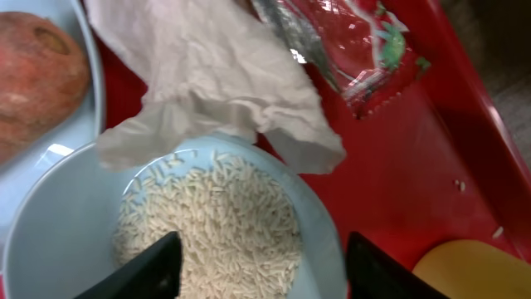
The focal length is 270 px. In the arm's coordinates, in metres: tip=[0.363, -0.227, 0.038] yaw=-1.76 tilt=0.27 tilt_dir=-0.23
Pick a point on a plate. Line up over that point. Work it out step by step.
Plate: pixel (76, 132)
Where the gripper would land: (263, 218)
Gap right in the image ≈ -0.085 m
Gap up in the image ≈ 0.036 m
Image right, in the arm's axes = (cos(yaw), sin(yaw)) = (cos(-1.76), sin(-1.76)) = (-0.188, -0.982)
Image up, in the arm's axes = (-sin(yaw), cos(yaw)) = (0.982, -0.188)
Move = gap right * image right + gap up * image up = -0.085 * (-0.188, -0.982) + 0.036 * (0.982, -0.188) = (0.051, 0.077) m
New position = tip + move = (0.363, -0.227) + (0.051, 0.077) = (0.414, -0.150) m
Distance to move = sqrt(0.051^2 + 0.077^2) = 0.092 m
Already lined up (within 0.02 m)? 0.092 >= 0.02, so no
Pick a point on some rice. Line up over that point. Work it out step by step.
Rice: pixel (224, 204)
Where the gripper would land: (263, 218)
Gap right in the image ≈ -0.017 m
Gap up in the image ≈ 0.005 m
Image right, in the arm's axes = (cos(yaw), sin(yaw)) = (cos(-1.76), sin(-1.76)) = (-0.188, -0.982)
Image up, in the arm's axes = (-sin(yaw), cos(yaw)) = (0.982, -0.188)
Move = gap right * image right + gap up * image up = -0.017 * (-0.188, -0.982) + 0.005 * (0.982, -0.188) = (0.008, 0.016) m
New position = tip + move = (0.363, -0.227) + (0.008, 0.016) = (0.371, -0.211) m
Distance to move = sqrt(0.008^2 + 0.016^2) = 0.018 m
Already lined up (within 0.02 m)? 0.018 < 0.02, so yes
